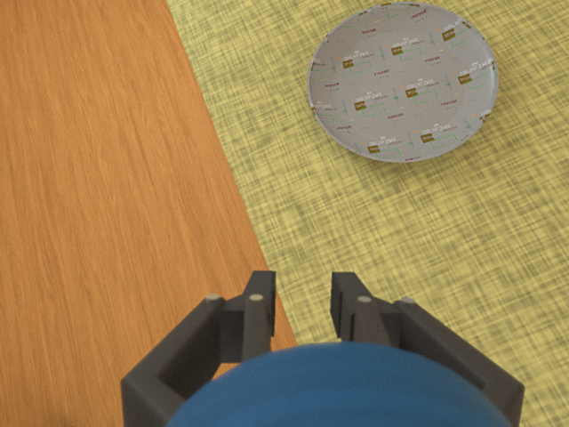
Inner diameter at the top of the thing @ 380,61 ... 0.21 metres
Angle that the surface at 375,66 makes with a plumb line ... 90°
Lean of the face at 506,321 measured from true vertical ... 90°
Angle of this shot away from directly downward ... 17°
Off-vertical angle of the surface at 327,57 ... 65°
